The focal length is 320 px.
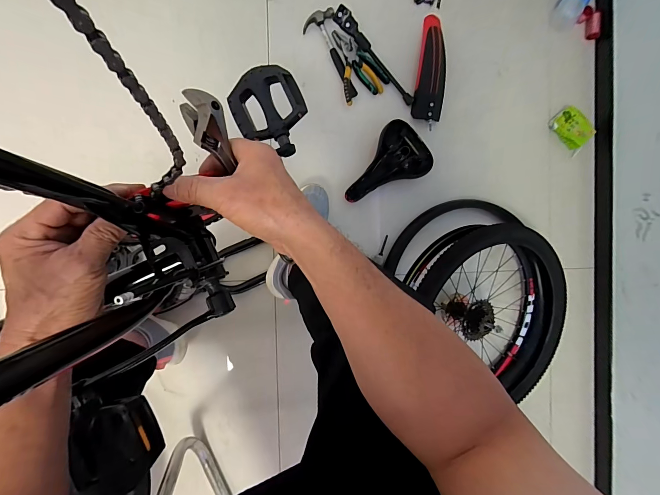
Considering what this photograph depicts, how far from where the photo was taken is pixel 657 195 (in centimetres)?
73.9

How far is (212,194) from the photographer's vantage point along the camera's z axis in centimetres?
26.5

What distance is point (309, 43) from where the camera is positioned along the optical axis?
810 mm

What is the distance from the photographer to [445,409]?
0.780 feet

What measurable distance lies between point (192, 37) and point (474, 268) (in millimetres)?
921

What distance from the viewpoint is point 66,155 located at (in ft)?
2.589

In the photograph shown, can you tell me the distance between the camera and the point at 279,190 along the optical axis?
266mm

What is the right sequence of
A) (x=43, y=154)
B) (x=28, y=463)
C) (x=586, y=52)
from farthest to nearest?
(x=586, y=52) > (x=43, y=154) > (x=28, y=463)

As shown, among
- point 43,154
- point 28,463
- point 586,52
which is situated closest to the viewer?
point 28,463

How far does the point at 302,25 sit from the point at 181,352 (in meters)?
0.850

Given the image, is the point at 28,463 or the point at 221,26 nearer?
the point at 28,463

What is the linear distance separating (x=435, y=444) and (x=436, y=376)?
53 millimetres

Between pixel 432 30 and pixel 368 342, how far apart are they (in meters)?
0.872

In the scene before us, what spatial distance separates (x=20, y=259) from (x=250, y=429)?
78.0 centimetres

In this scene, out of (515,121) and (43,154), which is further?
(515,121)

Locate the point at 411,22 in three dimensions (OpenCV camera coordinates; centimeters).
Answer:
(21.6, -59.7, 84.4)

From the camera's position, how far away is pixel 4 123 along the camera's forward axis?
76.3cm

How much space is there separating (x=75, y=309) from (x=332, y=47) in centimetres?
81.9

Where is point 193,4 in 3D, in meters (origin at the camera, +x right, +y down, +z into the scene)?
(-0.342, -0.608, 0.797)

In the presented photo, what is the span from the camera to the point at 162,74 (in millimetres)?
801

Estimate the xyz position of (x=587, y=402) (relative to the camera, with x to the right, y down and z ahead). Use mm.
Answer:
(735, 443, 908)

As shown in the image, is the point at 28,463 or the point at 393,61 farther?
the point at 393,61

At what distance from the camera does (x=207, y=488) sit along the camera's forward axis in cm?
80.3
